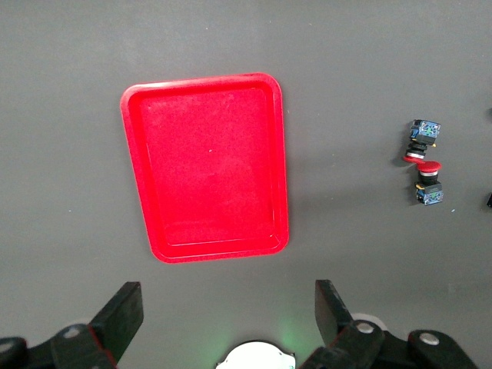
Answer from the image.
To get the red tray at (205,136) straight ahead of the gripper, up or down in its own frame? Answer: up
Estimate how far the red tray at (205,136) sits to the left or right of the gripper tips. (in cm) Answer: 6.7 centimetres left
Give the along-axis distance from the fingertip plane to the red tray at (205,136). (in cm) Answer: 38.2 centimetres
